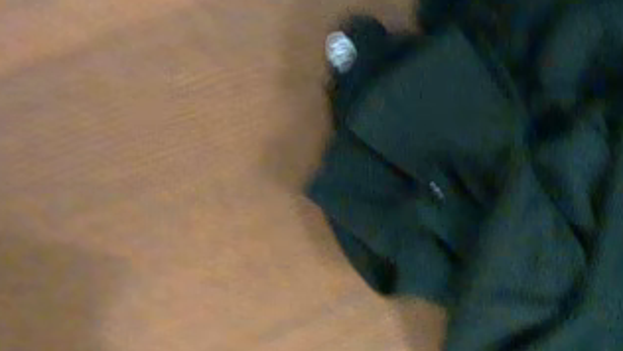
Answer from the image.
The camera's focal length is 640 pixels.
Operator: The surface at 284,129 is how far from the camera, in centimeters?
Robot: 44.3cm
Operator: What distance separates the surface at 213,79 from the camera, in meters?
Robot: 0.453m
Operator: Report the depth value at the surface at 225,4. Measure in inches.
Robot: 18.1in
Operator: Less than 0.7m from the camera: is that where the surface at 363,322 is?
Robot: yes
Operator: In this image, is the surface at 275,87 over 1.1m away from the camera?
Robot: no
